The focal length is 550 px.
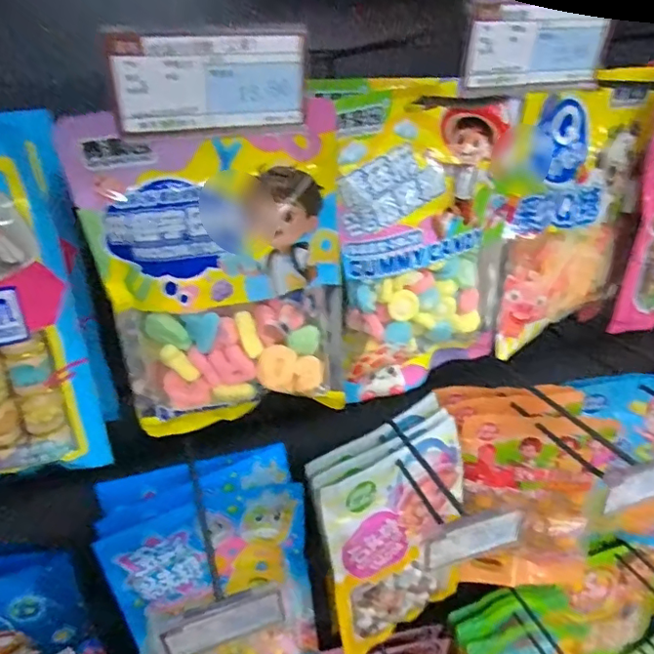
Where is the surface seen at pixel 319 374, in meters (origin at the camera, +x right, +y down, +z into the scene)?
(-0.006, 0.037, 0.425)

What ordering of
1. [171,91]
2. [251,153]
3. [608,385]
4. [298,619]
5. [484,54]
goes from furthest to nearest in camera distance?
[608,385] → [298,619] → [251,153] → [484,54] → [171,91]

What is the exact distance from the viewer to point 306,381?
419 millimetres

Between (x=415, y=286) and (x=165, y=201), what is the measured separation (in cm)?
19.2

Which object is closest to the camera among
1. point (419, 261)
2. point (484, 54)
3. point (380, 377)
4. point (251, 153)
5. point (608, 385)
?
point (484, 54)

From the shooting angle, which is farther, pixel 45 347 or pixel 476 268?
pixel 476 268

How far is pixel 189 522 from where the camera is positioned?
492 millimetres

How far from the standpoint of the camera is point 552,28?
0.266m

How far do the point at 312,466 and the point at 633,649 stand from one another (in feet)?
2.564

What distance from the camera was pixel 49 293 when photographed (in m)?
0.348

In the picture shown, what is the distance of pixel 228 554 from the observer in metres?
0.500

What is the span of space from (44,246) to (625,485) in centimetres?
46.3

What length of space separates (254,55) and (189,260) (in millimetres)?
163

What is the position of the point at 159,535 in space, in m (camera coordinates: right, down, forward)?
(-0.147, 0.183, 0.483)

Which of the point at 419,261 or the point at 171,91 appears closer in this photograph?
the point at 171,91

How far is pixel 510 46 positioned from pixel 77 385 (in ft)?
1.086

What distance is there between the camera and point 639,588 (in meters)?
0.795

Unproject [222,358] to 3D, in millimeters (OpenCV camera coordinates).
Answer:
(-75, 23, 396)

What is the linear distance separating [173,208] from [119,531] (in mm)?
290

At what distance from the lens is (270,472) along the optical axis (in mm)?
545

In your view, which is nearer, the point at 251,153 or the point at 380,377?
the point at 251,153

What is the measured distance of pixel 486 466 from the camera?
589 millimetres

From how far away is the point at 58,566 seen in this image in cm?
44.6
